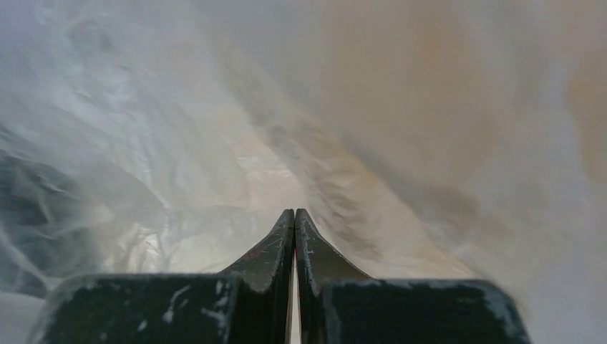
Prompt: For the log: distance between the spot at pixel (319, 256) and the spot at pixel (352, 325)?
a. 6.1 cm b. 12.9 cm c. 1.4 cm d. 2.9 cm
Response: a

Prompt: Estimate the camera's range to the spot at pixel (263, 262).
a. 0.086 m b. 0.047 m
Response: a

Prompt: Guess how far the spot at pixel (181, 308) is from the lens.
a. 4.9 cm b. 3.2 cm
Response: b

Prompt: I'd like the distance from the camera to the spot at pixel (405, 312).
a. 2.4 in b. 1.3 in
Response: b

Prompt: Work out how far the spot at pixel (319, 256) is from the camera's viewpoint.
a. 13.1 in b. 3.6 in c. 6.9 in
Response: b

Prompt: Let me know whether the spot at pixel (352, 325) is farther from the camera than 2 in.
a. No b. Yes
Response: a

